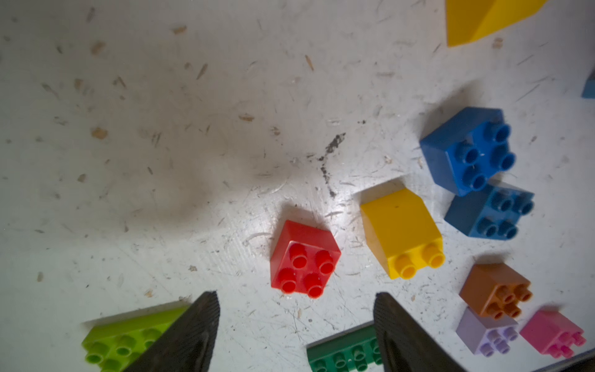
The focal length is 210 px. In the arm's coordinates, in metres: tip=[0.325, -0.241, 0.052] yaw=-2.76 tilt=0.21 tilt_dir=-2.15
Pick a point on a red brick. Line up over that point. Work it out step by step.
Red brick: pixel (304, 257)
Where the gripper would land: (290, 273)
Offset right in the image ≈ 0.006 m
Offset up in the image ≈ 0.010 m
Image right, in the arm's axes = (cos(yaw), sin(yaw)) = (cos(-2.76), sin(-2.76)) = (-0.928, -0.372)
Image up, in the arm's axes = (-sin(yaw), cos(yaw)) = (0.372, -0.928)
Move = offset right · image right + offset up · image up = 0.006 · (-0.928, -0.372) + 0.010 · (0.372, -0.928) = (-0.002, -0.012) m
New position = tip + move = (0.325, -0.241) + (-0.002, -0.012) = (0.323, -0.253) m
Length of the move = √((-0.002)² + (-0.012)²) = 0.012 m
Already lined up (within 0.02 m)? 0.012 < 0.02, so yes
